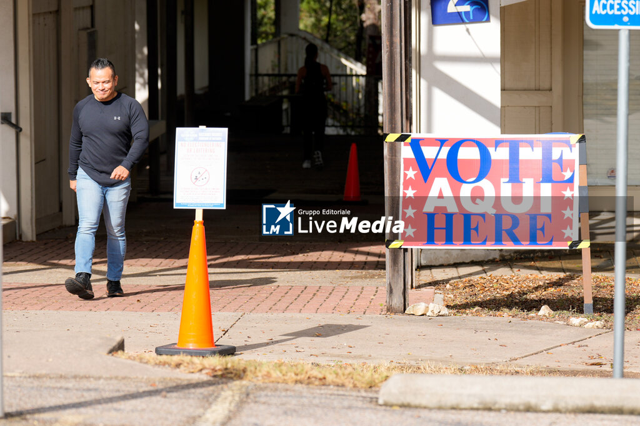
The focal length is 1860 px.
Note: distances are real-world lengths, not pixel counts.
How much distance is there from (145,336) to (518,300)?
4.03 metres

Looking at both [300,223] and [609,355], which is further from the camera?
[300,223]

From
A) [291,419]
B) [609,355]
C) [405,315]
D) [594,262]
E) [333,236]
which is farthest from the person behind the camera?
[333,236]

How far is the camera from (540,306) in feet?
49.0

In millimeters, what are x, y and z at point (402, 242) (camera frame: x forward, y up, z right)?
(14234, -227, 633)

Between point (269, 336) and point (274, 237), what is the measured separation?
28.1ft

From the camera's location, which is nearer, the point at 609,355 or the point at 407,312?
the point at 609,355

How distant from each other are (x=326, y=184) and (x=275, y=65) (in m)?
23.6

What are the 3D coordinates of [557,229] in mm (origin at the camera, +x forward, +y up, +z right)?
(14102, -125, 1800)

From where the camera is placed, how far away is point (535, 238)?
14148 mm

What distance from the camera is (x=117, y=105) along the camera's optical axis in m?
14.6

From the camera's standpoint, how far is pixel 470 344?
1239 centimetres

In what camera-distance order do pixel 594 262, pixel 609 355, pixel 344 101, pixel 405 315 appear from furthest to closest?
pixel 344 101, pixel 594 262, pixel 405 315, pixel 609 355

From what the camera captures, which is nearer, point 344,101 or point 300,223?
point 300,223

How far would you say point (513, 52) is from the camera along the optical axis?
20.2m

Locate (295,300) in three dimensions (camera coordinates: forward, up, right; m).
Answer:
(15.29, -0.72, -0.20)

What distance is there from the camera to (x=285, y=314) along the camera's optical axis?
14203 millimetres

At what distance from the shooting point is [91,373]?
995cm

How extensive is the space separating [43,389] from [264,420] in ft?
4.40

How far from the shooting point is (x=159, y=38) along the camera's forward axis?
1292 inches

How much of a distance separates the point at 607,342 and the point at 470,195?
213 cm

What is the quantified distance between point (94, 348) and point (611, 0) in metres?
3.51

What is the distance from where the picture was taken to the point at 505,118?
799 inches
